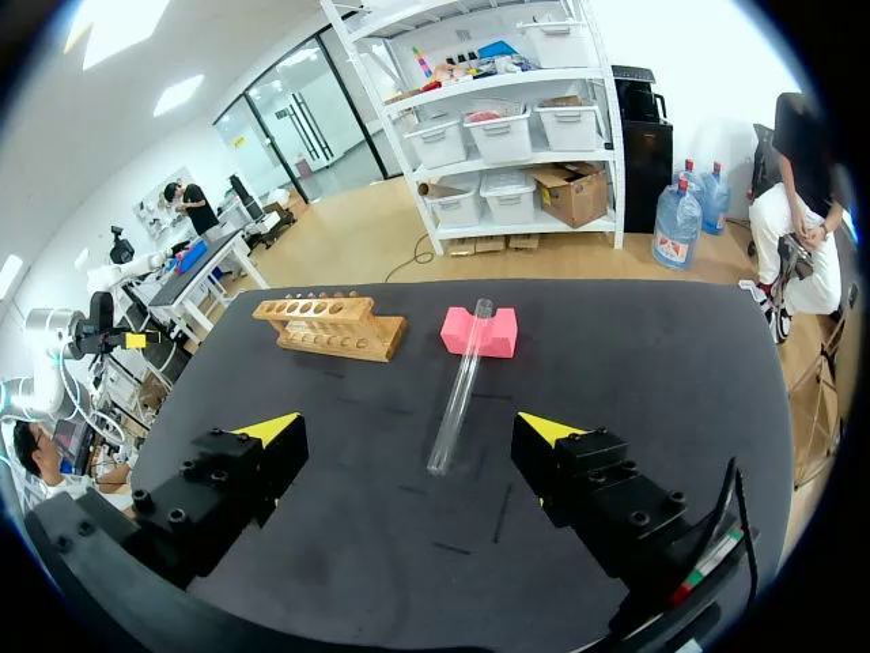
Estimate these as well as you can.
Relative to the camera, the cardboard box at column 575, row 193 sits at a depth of 46.2 in.
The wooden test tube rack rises 3.3 in from the tabletop.
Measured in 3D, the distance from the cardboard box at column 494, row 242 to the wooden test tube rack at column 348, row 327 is 56.9 in.
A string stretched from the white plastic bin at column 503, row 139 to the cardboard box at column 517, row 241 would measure 25.8 in.
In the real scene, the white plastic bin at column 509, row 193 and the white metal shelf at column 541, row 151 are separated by 12.1 in, point to point.
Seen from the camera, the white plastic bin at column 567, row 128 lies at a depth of 37.3 in.
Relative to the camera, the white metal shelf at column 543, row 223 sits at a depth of 55.5 in.
